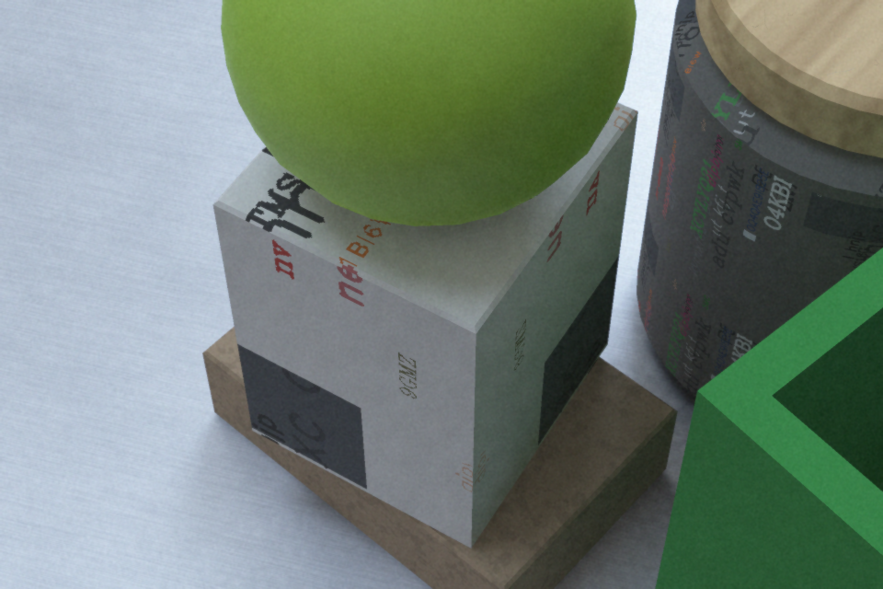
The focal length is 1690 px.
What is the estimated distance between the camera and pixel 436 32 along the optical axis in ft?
0.83

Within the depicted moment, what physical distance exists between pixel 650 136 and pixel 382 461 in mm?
151

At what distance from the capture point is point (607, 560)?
379 millimetres

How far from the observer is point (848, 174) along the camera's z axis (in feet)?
1.05

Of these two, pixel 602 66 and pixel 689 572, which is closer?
pixel 602 66

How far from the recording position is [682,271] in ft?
1.23

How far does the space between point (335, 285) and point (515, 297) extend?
32 millimetres

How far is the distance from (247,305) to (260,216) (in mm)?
29

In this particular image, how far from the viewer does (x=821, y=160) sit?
321mm

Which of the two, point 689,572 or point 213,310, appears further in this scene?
point 213,310

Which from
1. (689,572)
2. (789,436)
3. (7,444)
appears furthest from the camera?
(7,444)

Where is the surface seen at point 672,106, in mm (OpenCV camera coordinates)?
(48, -39, 352)

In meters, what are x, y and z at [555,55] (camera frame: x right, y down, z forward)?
(0.017, -0.037, 0.260)

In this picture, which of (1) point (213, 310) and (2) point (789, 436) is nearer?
(2) point (789, 436)

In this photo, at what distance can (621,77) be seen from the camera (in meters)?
0.28

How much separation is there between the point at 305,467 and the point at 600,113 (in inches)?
5.45

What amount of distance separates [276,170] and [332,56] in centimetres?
5.6

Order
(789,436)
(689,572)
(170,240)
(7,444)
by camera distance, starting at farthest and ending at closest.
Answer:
(170,240) > (7,444) > (689,572) > (789,436)

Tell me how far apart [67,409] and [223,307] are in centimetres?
4.6

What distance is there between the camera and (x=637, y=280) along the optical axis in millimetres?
414

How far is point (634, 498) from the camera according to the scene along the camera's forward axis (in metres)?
0.39

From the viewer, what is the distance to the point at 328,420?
344 mm

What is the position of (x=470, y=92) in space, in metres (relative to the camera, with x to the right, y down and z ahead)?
(0.004, -0.031, 0.257)
